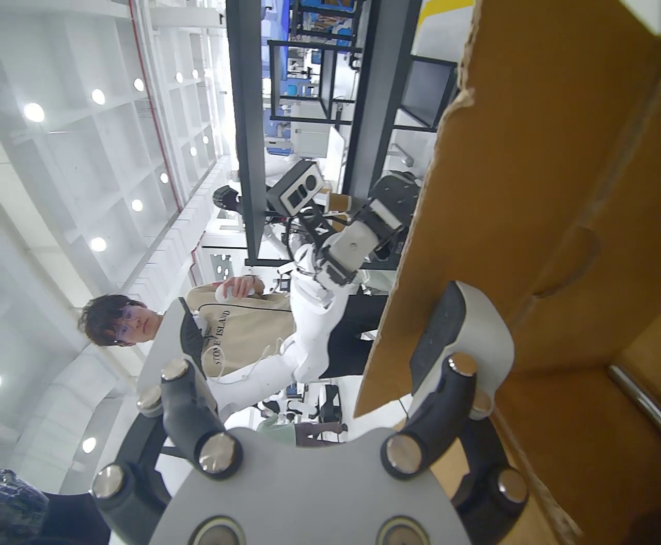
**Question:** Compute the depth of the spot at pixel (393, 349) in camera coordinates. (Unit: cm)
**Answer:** Close to 13.7 cm.

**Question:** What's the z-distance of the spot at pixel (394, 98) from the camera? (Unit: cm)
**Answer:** Depth: 50.1 cm.

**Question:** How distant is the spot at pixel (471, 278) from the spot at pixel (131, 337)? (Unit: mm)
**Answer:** Roughly 1108 mm.

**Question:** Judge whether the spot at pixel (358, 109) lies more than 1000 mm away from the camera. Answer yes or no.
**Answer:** no

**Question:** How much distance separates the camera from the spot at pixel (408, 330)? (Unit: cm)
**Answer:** 12.6 cm from the camera.

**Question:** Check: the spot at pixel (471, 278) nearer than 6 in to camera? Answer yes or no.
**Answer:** yes

